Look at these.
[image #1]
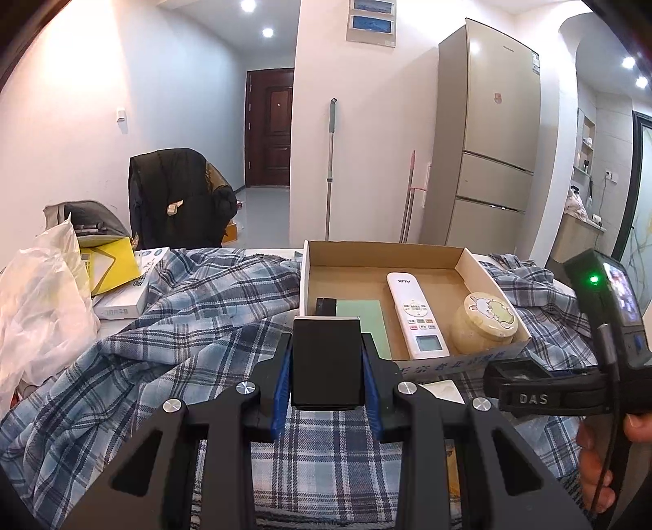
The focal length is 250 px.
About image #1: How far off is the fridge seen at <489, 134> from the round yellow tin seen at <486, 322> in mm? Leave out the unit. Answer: 1259
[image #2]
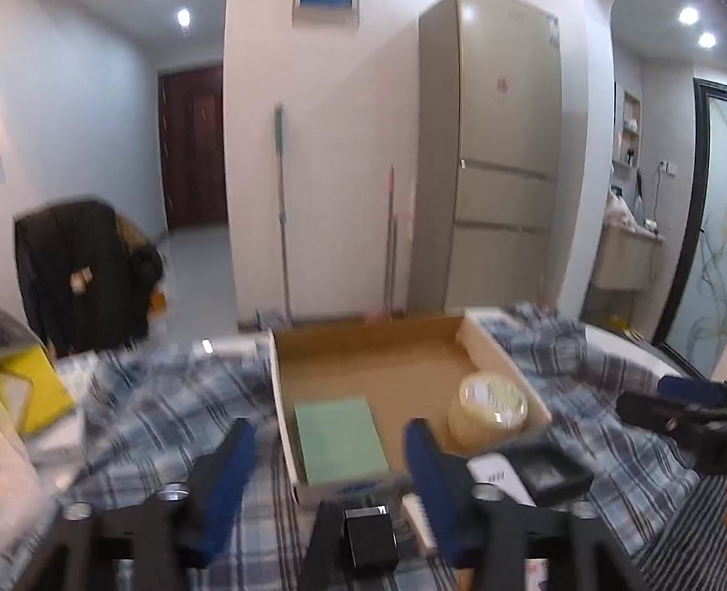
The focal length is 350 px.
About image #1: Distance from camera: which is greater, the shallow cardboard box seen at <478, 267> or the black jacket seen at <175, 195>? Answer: black jacket
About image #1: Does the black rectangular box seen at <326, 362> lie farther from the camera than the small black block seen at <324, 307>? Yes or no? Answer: No.
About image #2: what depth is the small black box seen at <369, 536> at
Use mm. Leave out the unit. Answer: 182
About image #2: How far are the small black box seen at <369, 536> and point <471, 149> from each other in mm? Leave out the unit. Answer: 1335
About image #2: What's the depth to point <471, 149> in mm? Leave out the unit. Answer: 1219
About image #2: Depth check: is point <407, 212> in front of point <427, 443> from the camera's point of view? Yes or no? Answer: No.
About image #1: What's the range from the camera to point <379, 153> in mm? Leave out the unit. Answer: 1473
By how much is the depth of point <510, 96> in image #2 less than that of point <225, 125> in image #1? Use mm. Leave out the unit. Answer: 1778
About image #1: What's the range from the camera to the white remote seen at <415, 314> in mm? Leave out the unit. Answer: 256
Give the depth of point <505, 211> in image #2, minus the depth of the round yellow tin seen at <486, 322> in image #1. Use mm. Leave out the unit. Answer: 1148
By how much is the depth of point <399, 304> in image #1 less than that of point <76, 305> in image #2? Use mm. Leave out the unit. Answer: 732
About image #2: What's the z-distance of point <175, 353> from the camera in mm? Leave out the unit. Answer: 388
